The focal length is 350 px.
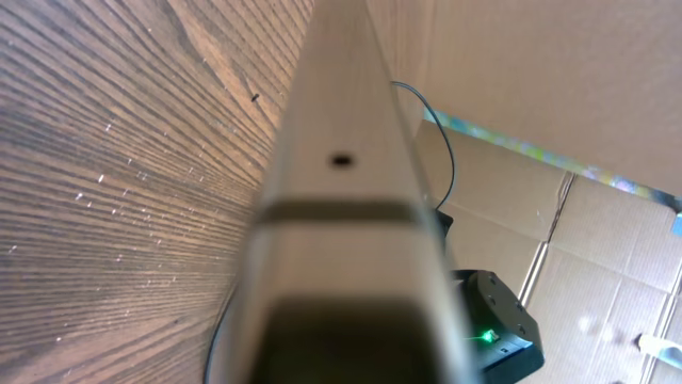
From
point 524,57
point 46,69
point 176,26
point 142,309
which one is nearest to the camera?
point 46,69

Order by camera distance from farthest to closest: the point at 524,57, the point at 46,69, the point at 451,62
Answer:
the point at 451,62, the point at 524,57, the point at 46,69

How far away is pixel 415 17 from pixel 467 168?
1.946 ft

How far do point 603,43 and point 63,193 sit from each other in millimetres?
705

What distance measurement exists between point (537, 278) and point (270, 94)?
3.066 feet

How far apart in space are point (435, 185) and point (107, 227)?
3.089 ft

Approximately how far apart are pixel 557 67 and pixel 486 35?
14.4 centimetres

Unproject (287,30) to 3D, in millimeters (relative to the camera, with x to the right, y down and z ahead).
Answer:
(-37, -109, 232)

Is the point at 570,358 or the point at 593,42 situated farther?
the point at 570,358

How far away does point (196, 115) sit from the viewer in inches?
7.29

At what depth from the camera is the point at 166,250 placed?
0.205 m

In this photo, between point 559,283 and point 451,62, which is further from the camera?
point 559,283

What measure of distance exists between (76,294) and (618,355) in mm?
1122

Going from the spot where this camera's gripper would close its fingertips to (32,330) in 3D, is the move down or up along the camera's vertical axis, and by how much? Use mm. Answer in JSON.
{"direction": "down", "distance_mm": 25}

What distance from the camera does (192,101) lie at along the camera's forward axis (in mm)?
179

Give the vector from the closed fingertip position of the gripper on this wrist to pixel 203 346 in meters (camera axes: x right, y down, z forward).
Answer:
(-0.118, 0.097, 0.199)

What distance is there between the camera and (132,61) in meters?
0.141

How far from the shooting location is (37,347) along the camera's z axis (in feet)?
0.496

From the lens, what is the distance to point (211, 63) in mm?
180

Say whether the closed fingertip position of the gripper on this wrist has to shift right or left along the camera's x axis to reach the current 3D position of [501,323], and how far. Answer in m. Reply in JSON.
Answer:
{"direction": "right", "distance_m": 0.105}

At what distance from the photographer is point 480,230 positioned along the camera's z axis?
968 millimetres

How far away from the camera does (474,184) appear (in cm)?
99.6

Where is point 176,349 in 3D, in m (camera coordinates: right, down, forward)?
(-0.124, 0.117, 0.257)

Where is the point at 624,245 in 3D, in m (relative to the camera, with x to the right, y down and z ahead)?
(0.737, 0.138, 0.892)

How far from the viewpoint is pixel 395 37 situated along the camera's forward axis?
46.0 cm

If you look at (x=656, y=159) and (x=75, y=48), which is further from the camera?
(x=656, y=159)

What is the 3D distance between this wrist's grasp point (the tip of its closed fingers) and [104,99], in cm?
12.4
